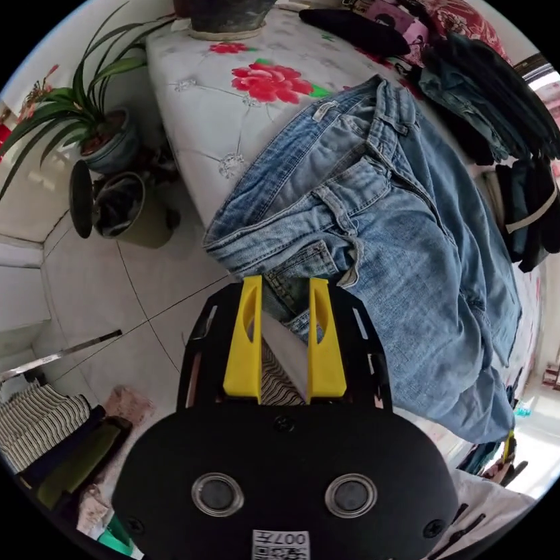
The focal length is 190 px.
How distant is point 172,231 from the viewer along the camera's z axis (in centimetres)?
127.1

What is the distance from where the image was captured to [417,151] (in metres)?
0.262

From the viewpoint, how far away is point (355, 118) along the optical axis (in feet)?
0.866

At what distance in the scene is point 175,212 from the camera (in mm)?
1277

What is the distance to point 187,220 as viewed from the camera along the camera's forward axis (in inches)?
51.38

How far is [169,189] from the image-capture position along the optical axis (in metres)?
1.282

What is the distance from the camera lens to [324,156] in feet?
0.799

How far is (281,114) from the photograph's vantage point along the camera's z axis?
0.246 metres
